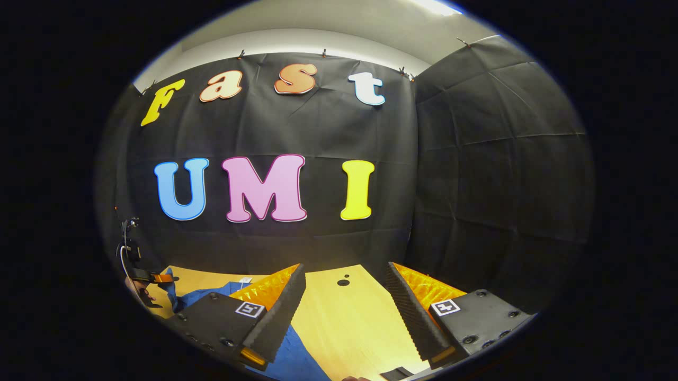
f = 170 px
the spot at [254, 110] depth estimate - 60.3 centimetres
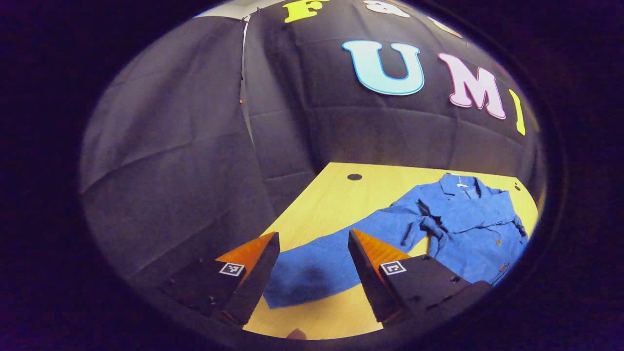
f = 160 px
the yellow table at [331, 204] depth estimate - 42.5 centimetres
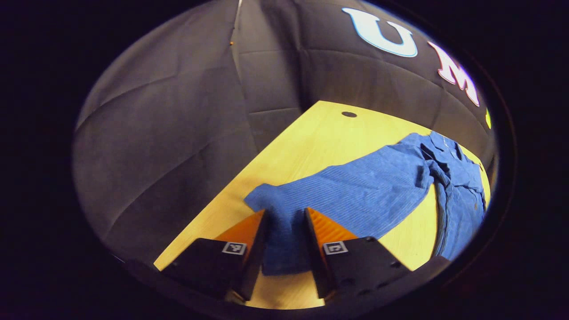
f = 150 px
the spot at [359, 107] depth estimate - 48.0 centimetres
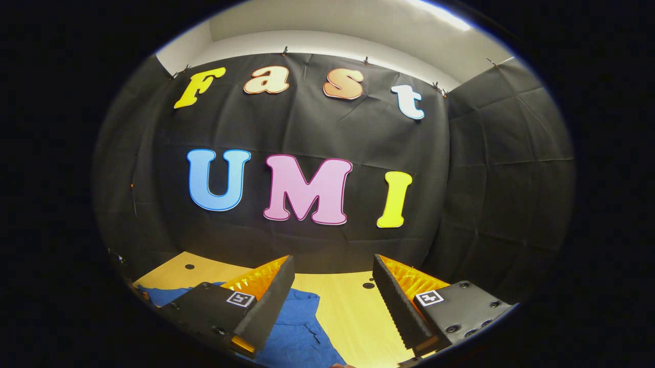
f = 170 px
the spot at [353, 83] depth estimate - 70.0 centimetres
